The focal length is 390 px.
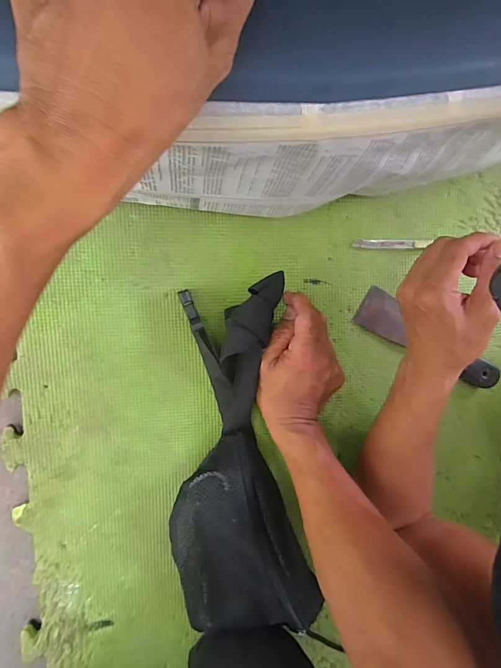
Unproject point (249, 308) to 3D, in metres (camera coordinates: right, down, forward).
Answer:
(-0.001, -0.026, 0.384)

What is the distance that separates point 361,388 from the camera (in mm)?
468

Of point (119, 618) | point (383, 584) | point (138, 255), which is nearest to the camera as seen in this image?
point (383, 584)

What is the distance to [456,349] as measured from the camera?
333 mm

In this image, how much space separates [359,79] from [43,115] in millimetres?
178

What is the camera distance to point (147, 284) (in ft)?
1.328

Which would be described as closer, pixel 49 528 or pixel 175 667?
pixel 49 528

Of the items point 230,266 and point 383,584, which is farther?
point 230,266

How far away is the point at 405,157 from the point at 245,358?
0.759 feet

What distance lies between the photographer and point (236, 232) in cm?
41.1

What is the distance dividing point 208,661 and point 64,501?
22.9 centimetres

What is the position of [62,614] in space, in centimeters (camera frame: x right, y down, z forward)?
(-21.6, 32.3, 44.4)

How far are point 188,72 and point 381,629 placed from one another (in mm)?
346

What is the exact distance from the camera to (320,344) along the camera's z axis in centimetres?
39.7

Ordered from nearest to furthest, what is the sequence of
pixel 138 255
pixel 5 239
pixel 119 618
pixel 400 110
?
pixel 5 239, pixel 400 110, pixel 138 255, pixel 119 618

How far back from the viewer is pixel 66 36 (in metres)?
0.150

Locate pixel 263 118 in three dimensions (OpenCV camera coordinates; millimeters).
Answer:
(8, -129, 232)

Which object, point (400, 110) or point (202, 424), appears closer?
point (400, 110)

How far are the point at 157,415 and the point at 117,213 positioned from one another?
21.7 centimetres

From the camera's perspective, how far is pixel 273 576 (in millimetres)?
378

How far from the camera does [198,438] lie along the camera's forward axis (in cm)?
43.7

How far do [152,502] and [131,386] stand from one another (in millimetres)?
139

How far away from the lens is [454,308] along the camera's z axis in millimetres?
319
